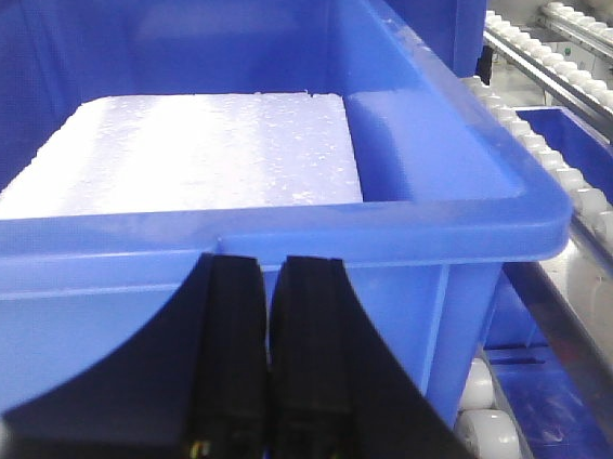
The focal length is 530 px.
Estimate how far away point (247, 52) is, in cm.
58.7
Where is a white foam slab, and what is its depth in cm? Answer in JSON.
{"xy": [185, 151], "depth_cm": 40.5}
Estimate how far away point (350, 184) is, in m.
0.35
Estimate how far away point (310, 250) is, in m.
0.16
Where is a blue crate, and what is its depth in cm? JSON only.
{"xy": [2, 280], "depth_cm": 15.6}
